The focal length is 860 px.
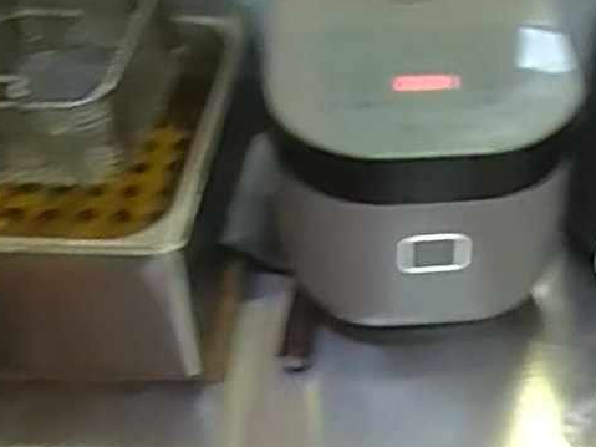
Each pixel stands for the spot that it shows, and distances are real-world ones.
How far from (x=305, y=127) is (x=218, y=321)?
9.37 inches

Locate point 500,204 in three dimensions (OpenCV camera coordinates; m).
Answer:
(0.165, -0.015, 0.687)

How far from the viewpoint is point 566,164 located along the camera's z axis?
2.248ft

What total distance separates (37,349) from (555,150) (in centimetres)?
47.9

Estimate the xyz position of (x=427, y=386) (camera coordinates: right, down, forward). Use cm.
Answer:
(12.4, 15.6, 81.8)

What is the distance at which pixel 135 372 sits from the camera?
820 millimetres

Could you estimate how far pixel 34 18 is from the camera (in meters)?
0.922

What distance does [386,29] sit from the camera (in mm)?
750

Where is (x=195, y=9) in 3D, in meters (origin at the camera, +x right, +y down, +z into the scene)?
(-0.098, -0.214, 0.894)

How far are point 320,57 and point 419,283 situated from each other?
20.8cm

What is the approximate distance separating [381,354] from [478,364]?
0.094m

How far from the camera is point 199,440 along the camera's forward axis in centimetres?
78.7

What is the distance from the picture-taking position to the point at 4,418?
84.6 cm

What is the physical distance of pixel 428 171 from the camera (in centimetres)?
65.9

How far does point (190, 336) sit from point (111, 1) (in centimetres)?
35.8

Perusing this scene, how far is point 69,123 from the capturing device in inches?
28.93

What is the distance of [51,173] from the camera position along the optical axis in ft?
2.608

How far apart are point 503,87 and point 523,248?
0.468ft
